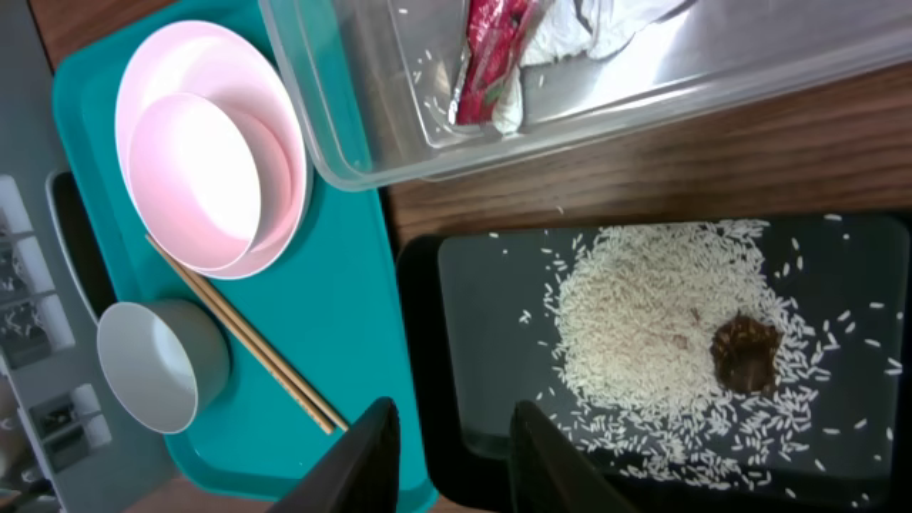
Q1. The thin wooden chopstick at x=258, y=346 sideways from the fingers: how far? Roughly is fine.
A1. Maybe 6 inches to the left.

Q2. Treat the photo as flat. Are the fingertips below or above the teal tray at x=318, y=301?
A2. In the photo, the fingertips are below the teal tray at x=318, y=301.

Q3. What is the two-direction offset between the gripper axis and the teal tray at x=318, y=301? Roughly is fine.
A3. In the gripper's frame, pointing the fingers straight at the teal tray at x=318, y=301 calls for a shift of 4 inches to the left and 4 inches down.

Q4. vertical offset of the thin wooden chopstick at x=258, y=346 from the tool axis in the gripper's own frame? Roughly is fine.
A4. The up/down offset of the thin wooden chopstick at x=258, y=346 from the tool axis, in the gripper frame, is 6 inches down.

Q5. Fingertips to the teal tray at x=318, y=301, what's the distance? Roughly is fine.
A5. Estimated at 11 inches.

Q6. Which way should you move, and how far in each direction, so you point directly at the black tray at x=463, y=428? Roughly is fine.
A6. 0 inches to the right and 7 inches down in the gripper frame.

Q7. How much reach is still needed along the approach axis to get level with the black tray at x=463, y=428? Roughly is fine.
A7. Something like 7 inches.

